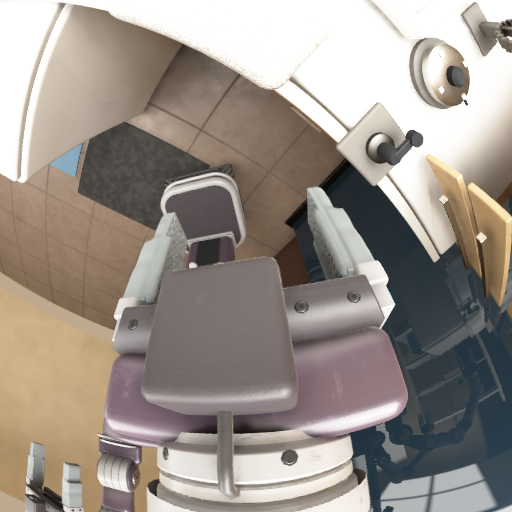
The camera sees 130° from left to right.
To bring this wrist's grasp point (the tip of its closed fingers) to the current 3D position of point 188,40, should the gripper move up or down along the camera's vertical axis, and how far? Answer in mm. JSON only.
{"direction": "up", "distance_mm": 210}

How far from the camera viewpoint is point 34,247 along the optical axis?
141.7 centimetres

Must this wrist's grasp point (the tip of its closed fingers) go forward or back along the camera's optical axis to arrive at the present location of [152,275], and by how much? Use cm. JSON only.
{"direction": "back", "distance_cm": 5.0}

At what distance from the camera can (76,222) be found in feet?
4.33

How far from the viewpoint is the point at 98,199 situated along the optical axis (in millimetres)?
1216

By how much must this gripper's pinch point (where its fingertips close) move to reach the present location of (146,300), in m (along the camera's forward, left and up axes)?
(-0.060, 0.042, -0.049)

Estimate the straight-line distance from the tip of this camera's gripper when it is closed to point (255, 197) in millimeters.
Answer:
1229

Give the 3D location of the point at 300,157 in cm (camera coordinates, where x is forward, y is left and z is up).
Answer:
(117.4, -25.1, 55.5)

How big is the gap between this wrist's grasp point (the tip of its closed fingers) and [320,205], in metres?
0.06

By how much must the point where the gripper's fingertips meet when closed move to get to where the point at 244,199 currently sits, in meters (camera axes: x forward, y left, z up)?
(1.190, 0.061, 0.316)

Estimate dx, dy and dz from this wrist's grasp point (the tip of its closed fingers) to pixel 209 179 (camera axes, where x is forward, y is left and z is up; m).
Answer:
(0.842, 0.208, 0.329)

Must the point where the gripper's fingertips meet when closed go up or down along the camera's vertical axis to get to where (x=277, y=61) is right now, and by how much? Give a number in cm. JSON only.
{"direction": "up", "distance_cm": 18.5}

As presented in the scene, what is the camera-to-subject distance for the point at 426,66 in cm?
17.8

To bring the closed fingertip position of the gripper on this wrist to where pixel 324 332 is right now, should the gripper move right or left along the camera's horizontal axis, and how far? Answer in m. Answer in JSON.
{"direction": "right", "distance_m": 0.029}

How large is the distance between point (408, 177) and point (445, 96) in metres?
0.18

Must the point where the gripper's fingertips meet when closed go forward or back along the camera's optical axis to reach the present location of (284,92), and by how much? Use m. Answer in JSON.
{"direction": "forward", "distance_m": 0.098}

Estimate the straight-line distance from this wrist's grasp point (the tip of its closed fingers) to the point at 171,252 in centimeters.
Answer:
5.5

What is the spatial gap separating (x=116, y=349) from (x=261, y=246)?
1554mm

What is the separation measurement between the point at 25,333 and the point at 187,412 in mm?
3744

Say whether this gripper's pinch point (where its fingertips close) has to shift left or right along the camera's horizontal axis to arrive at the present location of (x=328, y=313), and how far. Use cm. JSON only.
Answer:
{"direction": "right", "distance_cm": 3.2}
